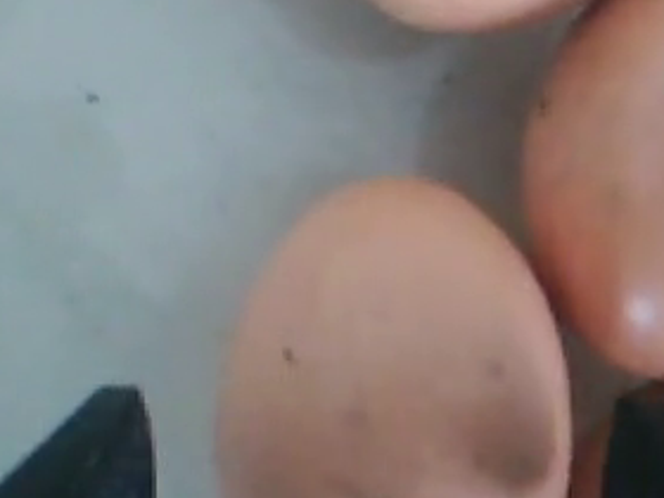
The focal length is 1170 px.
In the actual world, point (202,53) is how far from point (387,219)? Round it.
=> about 2 inches
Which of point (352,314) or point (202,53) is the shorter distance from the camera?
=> point (352,314)
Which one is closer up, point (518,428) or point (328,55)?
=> point (518,428)
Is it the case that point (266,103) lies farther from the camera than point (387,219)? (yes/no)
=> yes
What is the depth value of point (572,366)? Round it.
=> about 6 inches
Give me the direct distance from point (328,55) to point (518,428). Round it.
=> about 3 inches
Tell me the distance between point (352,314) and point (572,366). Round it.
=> about 2 inches
